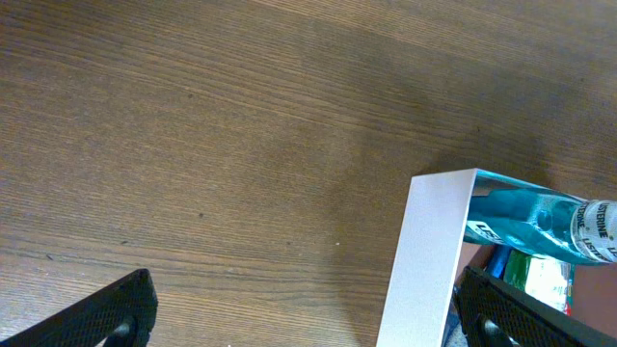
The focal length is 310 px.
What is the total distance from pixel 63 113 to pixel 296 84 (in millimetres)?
207

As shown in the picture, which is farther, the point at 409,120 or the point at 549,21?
the point at 549,21

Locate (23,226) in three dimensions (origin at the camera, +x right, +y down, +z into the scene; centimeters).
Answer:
(-23.6, 4.4, 25.6)

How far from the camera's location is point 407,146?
1.039 ft

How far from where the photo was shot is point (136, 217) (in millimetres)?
270

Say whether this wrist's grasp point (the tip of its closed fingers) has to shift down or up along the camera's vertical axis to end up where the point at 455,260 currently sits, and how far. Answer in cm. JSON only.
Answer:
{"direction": "down", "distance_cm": 2.7}

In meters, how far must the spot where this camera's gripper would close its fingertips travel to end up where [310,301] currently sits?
0.210

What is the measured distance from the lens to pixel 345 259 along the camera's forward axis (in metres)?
0.296

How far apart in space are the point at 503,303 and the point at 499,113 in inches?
12.75

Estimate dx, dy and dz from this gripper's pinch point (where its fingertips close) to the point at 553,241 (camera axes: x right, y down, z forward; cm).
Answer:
(14.0, 0.5, 8.1)

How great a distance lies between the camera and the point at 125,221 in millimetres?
269

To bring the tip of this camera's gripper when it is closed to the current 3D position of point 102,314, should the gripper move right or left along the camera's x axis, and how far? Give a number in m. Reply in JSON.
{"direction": "left", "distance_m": 0.047}

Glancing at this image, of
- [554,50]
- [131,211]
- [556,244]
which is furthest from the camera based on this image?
[554,50]

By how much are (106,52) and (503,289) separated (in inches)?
13.26

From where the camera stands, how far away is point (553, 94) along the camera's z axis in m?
0.351

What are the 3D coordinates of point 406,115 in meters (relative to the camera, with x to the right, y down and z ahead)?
(0.099, -0.060, 0.320)

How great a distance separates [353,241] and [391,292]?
0.060m

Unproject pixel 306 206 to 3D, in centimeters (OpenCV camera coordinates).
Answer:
(-0.3, 3.1, 29.5)

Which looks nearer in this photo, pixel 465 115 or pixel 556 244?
pixel 556 244

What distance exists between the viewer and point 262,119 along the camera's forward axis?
29.6 cm

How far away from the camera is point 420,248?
0.876 ft

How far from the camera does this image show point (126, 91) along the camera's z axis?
0.916ft

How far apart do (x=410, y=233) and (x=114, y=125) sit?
11.15 inches

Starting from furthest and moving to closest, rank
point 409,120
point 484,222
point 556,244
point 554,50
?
point 554,50, point 409,120, point 484,222, point 556,244

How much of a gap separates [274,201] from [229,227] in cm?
4.6

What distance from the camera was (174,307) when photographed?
26.8 cm

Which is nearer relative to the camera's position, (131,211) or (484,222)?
(484,222)
